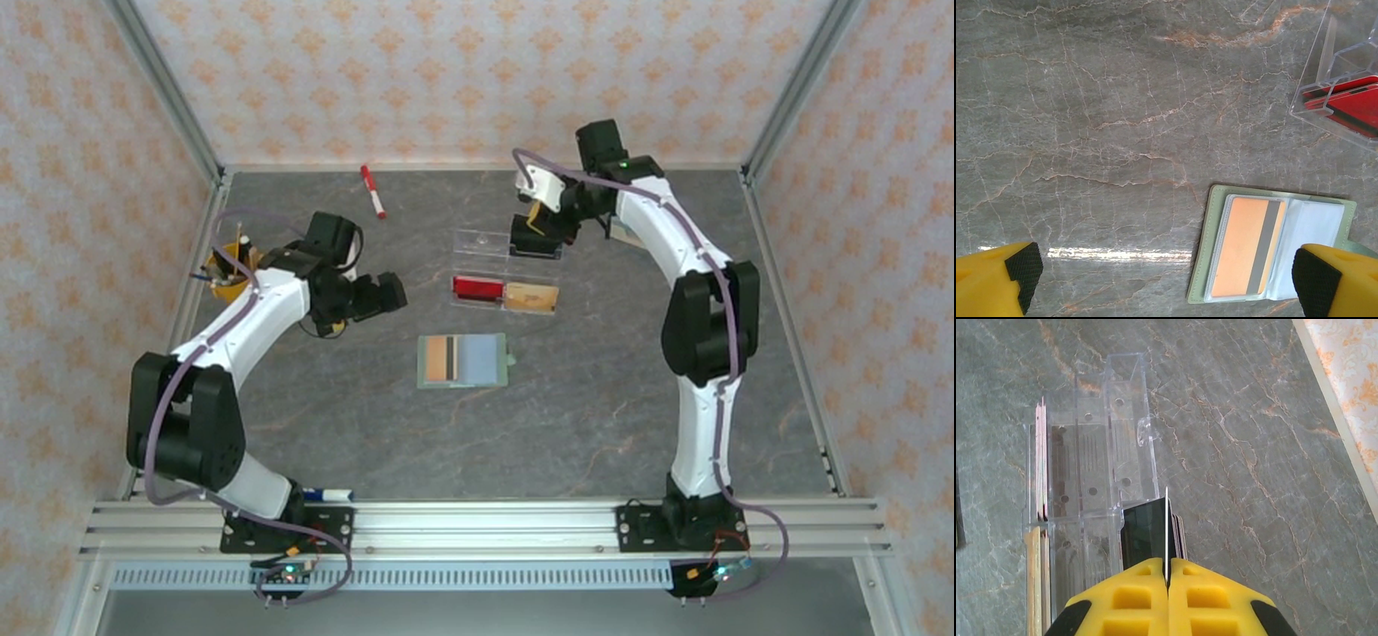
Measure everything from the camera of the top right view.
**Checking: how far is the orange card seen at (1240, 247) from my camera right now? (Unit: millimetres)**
Roughly 215 millimetres.

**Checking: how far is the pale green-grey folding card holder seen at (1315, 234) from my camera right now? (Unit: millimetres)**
Roughly 236 millimetres.

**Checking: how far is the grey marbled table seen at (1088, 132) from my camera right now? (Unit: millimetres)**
Roughly 170 millimetres.

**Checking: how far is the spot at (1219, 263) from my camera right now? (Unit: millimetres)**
Roughly 212 millimetres.

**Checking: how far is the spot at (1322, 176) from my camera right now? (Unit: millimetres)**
Roughly 239 millimetres.

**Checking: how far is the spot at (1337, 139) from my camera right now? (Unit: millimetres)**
Roughly 236 millimetres.

